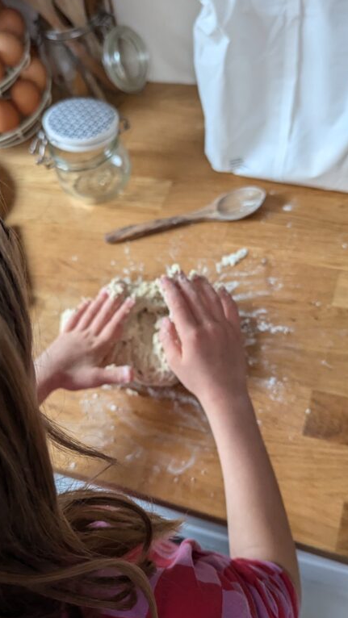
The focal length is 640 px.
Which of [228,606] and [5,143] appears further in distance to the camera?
[5,143]

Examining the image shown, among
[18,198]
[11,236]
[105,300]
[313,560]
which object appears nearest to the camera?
[11,236]

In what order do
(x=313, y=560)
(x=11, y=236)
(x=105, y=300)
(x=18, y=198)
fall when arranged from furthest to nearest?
(x=18, y=198) → (x=105, y=300) → (x=313, y=560) → (x=11, y=236)

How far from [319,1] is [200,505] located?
0.54m

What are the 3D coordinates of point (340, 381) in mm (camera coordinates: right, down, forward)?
(171, 74, 660)

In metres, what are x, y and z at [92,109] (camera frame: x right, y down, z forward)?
(-0.11, -0.27, 0.84)

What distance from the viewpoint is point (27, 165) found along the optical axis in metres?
0.96

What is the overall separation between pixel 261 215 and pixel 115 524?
457 mm

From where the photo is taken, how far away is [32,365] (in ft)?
1.34

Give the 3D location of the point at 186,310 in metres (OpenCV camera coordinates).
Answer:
(0.01, 0.00, 0.67)

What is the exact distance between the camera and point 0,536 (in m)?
0.37

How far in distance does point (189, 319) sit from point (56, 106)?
0.38 metres

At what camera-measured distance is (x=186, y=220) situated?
2.69 feet

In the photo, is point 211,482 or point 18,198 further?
point 18,198

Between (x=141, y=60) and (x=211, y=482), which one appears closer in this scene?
(x=211, y=482)

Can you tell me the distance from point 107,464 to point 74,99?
495 mm

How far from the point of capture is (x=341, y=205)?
0.80 meters

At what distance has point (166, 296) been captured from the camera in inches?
26.9

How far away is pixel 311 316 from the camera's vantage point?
709 mm

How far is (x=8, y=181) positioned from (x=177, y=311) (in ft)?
1.40

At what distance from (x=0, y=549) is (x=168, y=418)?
0.32 metres

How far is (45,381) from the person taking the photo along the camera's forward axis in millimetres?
702

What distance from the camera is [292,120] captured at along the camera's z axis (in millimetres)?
781
